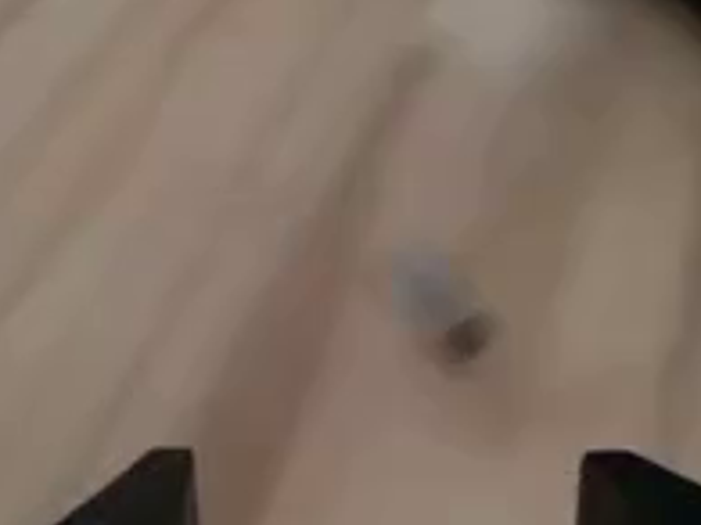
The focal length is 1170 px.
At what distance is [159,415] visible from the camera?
12.57 inches

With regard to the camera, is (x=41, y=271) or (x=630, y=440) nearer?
(x=41, y=271)

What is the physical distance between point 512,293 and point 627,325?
0.047 metres

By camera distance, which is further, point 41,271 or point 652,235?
point 652,235

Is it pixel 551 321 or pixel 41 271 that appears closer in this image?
pixel 41 271

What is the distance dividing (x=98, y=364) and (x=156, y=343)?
1.9 centimetres

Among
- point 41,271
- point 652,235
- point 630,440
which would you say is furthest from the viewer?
point 652,235

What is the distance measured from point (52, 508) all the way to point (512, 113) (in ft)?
0.798

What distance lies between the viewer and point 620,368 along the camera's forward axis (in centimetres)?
40.6

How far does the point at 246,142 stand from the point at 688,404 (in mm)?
178

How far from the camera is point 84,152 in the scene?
0.355 m

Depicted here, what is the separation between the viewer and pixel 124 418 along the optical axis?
0.314m

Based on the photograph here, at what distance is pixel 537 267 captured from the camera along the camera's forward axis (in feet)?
1.359

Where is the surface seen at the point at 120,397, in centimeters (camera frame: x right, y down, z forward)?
(-6.4, 3.7, 31.7)

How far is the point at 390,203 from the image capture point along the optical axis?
0.399 meters

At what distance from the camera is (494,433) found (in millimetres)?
367

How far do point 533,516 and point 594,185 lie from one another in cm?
14.8

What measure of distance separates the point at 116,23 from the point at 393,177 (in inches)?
4.23

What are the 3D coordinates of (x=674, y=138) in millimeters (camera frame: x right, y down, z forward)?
(132, -51, 489)

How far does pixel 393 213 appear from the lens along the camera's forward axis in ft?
1.306

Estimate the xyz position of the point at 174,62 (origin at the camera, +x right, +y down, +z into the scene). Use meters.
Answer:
(-0.060, -0.067, 0.391)

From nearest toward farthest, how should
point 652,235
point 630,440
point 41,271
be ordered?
point 41,271
point 630,440
point 652,235

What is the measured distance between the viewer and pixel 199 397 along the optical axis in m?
0.327
